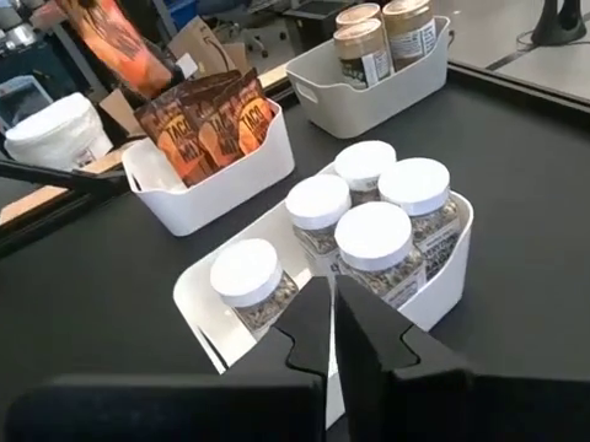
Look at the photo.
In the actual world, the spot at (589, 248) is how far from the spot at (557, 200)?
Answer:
They're about 5.6 centimetres apart.
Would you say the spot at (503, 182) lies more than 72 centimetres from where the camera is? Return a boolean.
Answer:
false
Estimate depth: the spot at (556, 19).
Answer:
Approximately 206.5 centimetres.
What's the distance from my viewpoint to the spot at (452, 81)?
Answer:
About 53.4 centimetres.
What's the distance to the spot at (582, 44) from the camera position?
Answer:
I'd say 201.3 centimetres.
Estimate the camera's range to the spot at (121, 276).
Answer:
Roughly 46.1 centimetres from the viewpoint.
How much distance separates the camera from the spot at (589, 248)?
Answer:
Somewhere near 30.1 centimetres.
